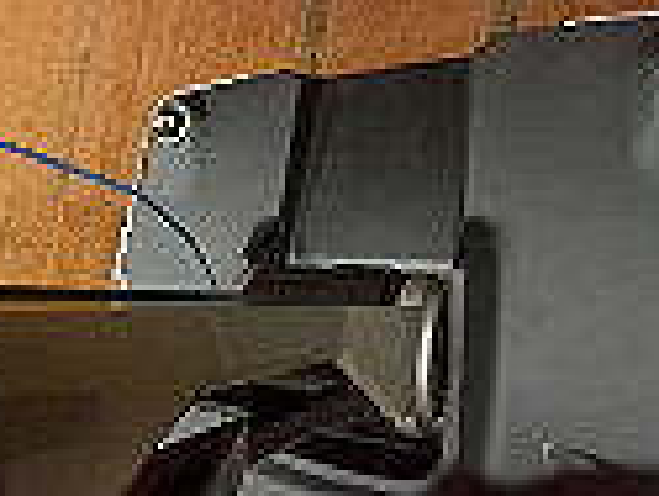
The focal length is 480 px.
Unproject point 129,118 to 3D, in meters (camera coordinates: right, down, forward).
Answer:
(-0.435, -0.281, 1.027)

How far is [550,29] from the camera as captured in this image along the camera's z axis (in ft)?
1.401

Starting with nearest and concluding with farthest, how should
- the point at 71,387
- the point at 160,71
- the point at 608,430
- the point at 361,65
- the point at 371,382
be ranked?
the point at 71,387
the point at 371,382
the point at 608,430
the point at 361,65
the point at 160,71

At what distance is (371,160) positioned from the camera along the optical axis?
0.512 metres

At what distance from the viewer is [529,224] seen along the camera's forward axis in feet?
1.299

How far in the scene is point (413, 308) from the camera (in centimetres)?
32.3

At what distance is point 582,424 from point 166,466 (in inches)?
12.60

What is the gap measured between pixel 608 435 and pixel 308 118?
0.416m

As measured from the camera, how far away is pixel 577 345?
36.6 centimetres

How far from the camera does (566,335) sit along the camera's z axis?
1.209 feet

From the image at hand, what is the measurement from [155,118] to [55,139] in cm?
71.5

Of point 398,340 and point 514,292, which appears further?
point 514,292

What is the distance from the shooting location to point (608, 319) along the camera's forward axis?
36.4 centimetres

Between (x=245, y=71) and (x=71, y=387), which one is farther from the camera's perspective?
(x=245, y=71)

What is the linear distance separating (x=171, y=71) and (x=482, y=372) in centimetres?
89.7

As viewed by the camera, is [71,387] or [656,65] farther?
[656,65]

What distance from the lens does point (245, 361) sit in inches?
7.39

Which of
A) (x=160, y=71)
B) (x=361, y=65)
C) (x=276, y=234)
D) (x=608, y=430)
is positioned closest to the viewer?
(x=608, y=430)

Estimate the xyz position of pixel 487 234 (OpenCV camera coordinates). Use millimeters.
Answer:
(133, -11, 404)

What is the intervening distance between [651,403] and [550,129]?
225mm

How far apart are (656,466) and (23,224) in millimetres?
1303

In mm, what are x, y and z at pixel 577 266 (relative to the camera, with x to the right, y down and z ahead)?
(194, 15, 378)

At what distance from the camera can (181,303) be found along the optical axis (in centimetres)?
18.9
